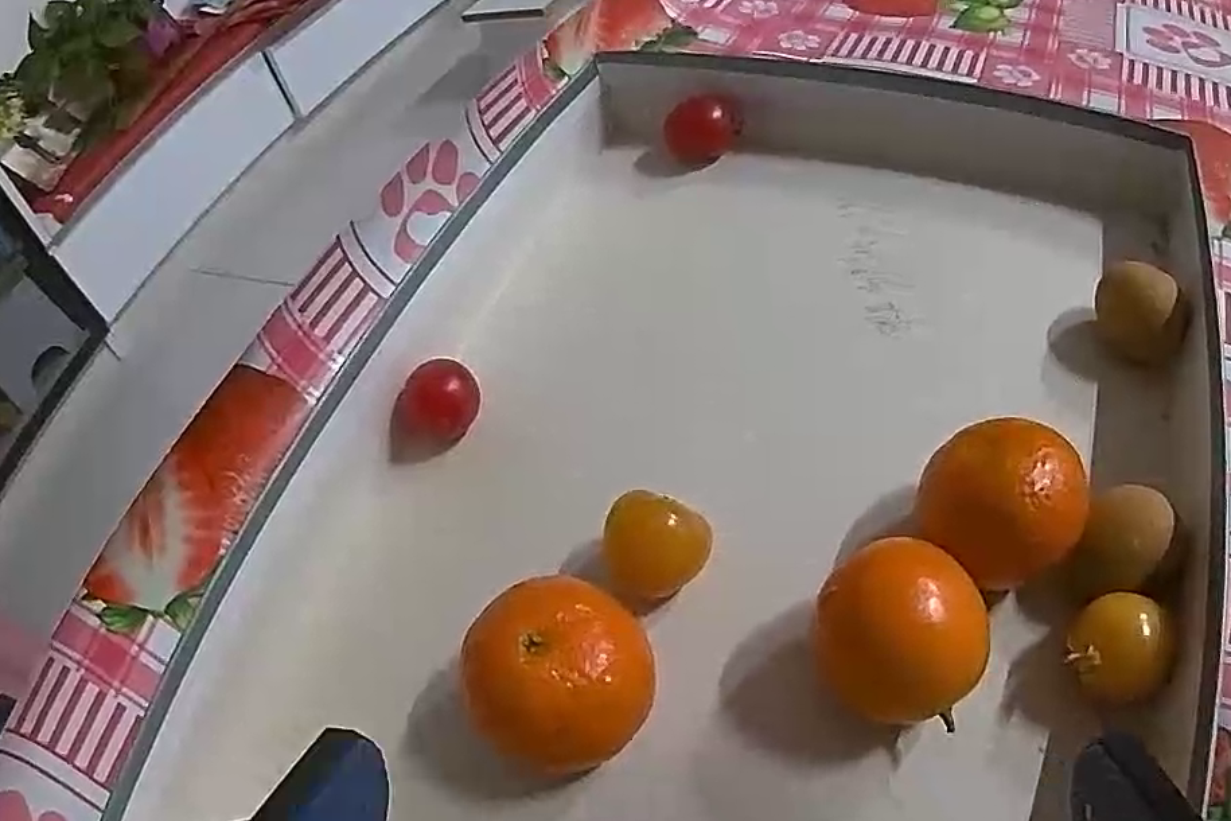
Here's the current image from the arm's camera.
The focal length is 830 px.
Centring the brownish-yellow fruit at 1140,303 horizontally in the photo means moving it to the left.
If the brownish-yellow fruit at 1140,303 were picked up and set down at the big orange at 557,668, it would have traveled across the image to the left.
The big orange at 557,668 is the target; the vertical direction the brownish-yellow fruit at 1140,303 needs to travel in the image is down.
